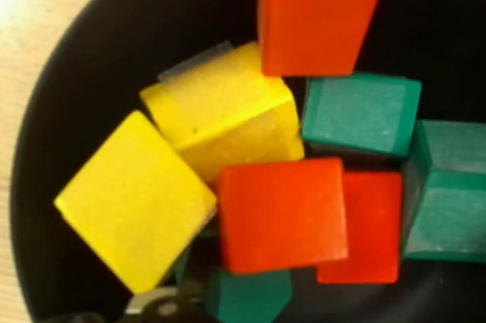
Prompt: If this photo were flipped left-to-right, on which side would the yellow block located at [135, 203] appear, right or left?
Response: Right.

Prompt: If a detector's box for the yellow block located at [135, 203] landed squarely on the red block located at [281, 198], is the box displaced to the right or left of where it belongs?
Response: Right.

